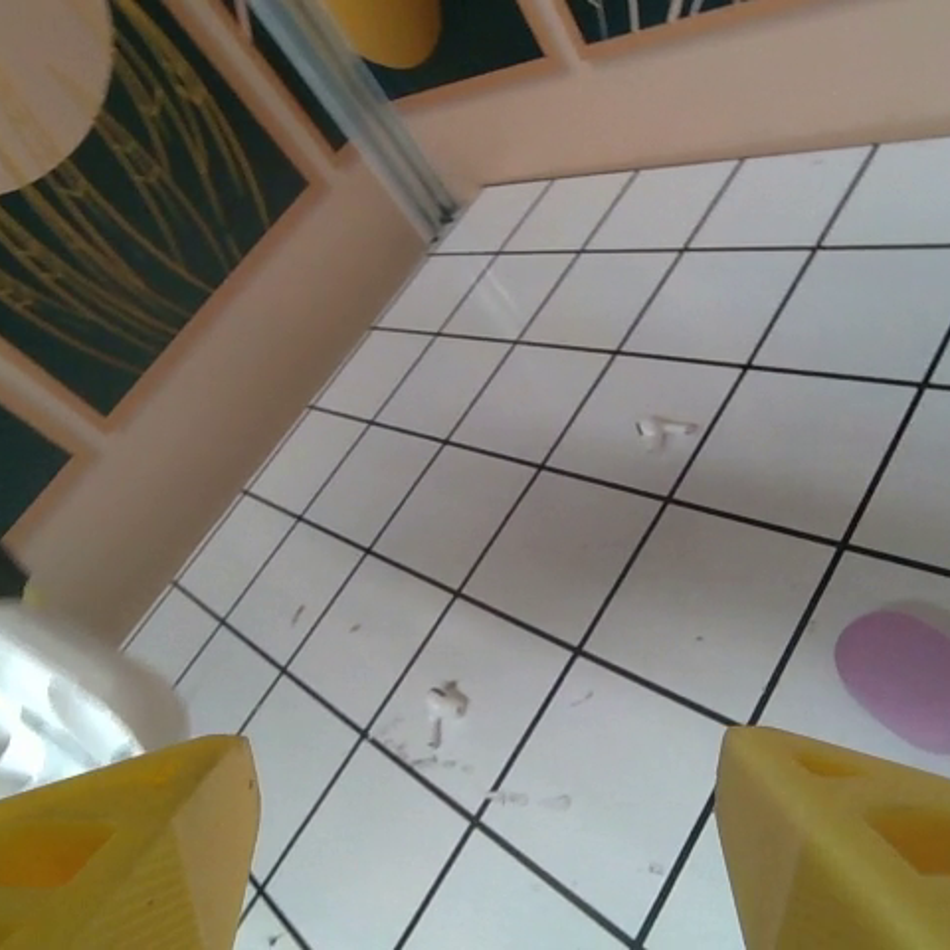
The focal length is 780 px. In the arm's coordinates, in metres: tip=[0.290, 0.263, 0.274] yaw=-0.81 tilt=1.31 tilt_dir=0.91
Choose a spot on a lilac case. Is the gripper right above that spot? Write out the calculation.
Lilac case: at (915, 679)
Going straight down, the gripper lands: below the image
Error right in the image ≈ 0.054 m
Error up in the image ≈ 0.115 m
Image right, in the arm's axes = (cos(yaw), sin(yaw)) = (cos(-0.81), sin(-0.81)) = (0.689, -0.724)
Image up, in the arm's axes = (-sin(yaw), cos(yaw)) = (0.724, 0.689)
Move = error right × image right + error up × image up = 0.054 × (0.689, -0.724) + 0.115 × (0.724, 0.689) = (0.120, 0.040) m
Target = tip + move = (0.290, 0.263) + (0.120, 0.040) = (0.410, 0.303) m
Length of the move = √(0.120² + 0.040²) = 0.126 m
Lined up (within 0.02 m)? 0.126 ≥ 0.02, so no
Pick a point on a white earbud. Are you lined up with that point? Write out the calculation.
White earbud: at (665, 424)
Going straight down, the gripper lands: below the image
Error right in the image ≈ -0.010 m
Error up in the image ≈ 0.323 m
Image right, in the arm's axes = (cos(yaw), sin(yaw)) = (cos(-0.81), sin(-0.81)) = (0.689, -0.724)
Image up, in the arm's axes = (-sin(yaw), cos(yaw)) = (0.724, 0.689)
Move = error right × image right + error up × image up = -0.010 × (0.689, -0.724) + 0.323 × (0.724, 0.689) = (0.227, 0.230) m
Target = tip + move = (0.290, 0.263) + (0.227, 0.230) = (0.517, 0.493) m
Length of the move = √(0.227² + 0.230²) = 0.323 m
Lined up (within 0.02 m)? 0.323 ≥ 0.02, so no
